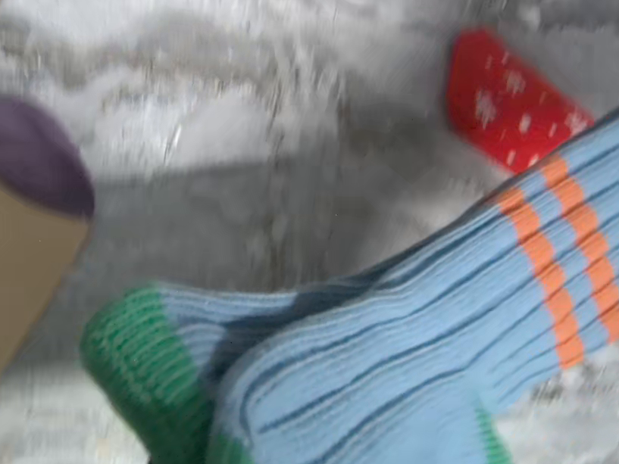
Not the pixel distance, the real one: how far is point <618, 192> from point <515, 330>? Answer in cm. Number only. -> 5.8
Not the pixel distance, the real one: how far is point <415, 296> from point <404, 75>? Answer in cm. Number only. -> 21.0
Not the pixel distance, the real one: how far is point <369, 243> from point <579, 107>? Answer in cm. Number only. -> 20.5
Which one is more distant from the lens: point <551, 416> or point <515, 330>? -> point <551, 416>
What depth would a depth sensor at the camera report for point <618, 192>? Answer in cm. Number only. -> 19.2
Please determine whether point <369, 243> is closer to the camera than point <579, 107>. Write 1 for yes and 0 for no. -> 1
